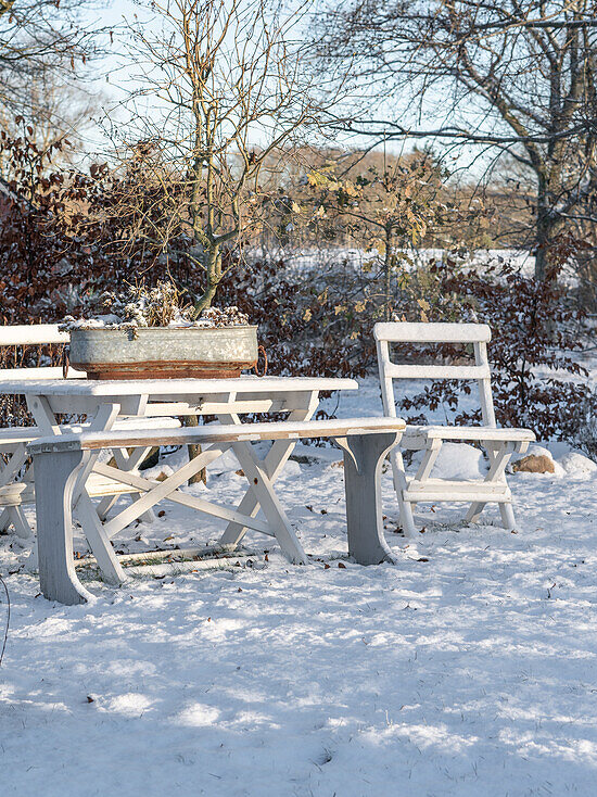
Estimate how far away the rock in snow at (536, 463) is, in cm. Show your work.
Edge pixels: (511, 467), (564, 471)
Physical size ≈ 36.1 cm
Size in the image = √((564 - 511)² + (471 - 467)²) = 53 px
Focal length ≈ 1040 px
Distance = focal length × physical size / size in the image = 1040 × 36.1 / 53 = 708.4 cm
